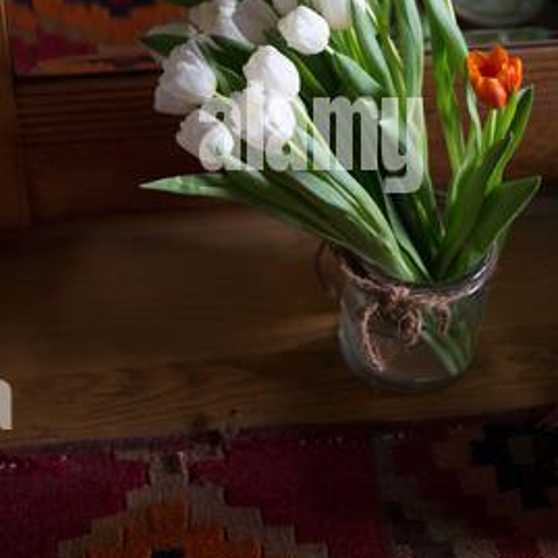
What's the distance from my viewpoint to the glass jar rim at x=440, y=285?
I'd say 1.48 m.

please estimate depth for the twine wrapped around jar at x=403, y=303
It's 1.49 m away.

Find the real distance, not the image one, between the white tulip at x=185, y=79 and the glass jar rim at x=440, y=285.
approx 0.27 m

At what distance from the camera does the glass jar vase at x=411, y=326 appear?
Close to 1.50 m.

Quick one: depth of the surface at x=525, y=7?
1.67 m.

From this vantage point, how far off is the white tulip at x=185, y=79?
1.33 m or so.

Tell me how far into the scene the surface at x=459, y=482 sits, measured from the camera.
Approximately 1.51 m.

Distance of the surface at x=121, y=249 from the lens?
About 1.67 m.

